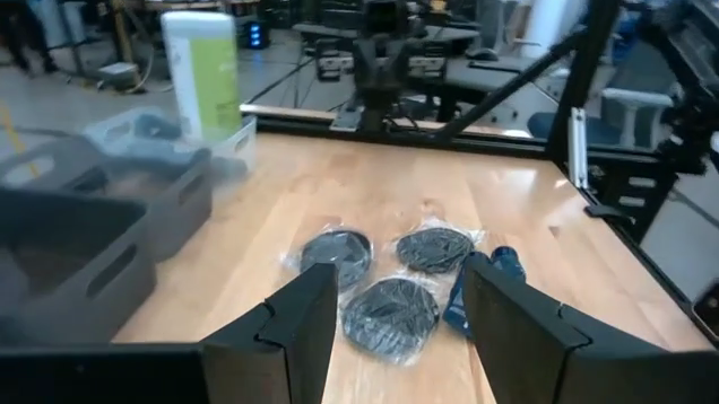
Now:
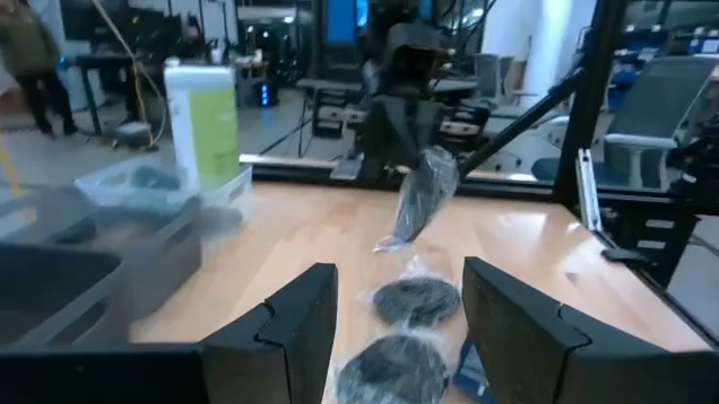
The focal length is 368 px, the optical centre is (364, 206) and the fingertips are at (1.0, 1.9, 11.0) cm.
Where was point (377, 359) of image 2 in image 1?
[377, 298]
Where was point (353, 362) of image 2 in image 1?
[355, 300]
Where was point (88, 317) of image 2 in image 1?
[121, 261]
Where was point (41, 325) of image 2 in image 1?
[86, 266]
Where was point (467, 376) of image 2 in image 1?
[455, 312]
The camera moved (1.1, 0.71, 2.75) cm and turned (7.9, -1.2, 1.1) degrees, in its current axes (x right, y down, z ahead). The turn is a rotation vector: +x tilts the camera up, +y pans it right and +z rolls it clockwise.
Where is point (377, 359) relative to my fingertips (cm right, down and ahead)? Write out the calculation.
Same point in image 1: (377, 298)
Lens distortion: small
Without the rotation = (377, 298) rotated by (-7.9, 1.2, -1.1) degrees = (388, 354)
Parallax in x = 388 - 377 = 11 px
Pixels from centre = 388 - 364 = 24 px
Depth = (focal length * move right - pixels from centre * move ahead) / parallax = (368 * 1.1 - 24 * 2.75) / 11 = (404.8 - 66) / 11 = 338.8 / 11 = 30.8 cm
Right of the camera = (x - centre x) * depth / focal length = (377 - 364) * 30.8 / 368 = 1.1 cm
Down from the camera = (y - centre y) * depth / focal length = (359 - 206) * 30.8 / 368 = 12.8 cm
Offset = (right, down, depth) - fingertips = (1.1, 12.8, 30.8) - (1.0, 1.9, 11.0) = (0.1, 10.9, 19.8) cm
Would closing now pinch that exact spot? no
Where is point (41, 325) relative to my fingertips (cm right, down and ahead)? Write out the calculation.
Same point in image 1: (86, 266)
Lens distortion: small
Without the rotation = (86, 266) rotated by (-7.9, 1.2, -1.1) degrees = (91, 324)
Parallax in x = 91 - 41 = 50 px
Pixels from centre = 91 - 364 = -273 px
Depth = (focal length * move right - pixels from centre * move ahead) / parallax = (368 * 1.1 - (-273) * 2.75) / 50 = (404.8 - (-750.75)) / 50 = 1155.55 / 50 = 23.1 cm
Right of the camera: about -20.6 cm
Down from the camera: about 7.7 cm
Offset = (right, down, depth) - fingertips = (-20.6, 7.7, 23.1) - (1.0, 1.9, 11.0) = (-21.6, 5.8, 12.1) cm
Would closing now pinch that exact spot? no
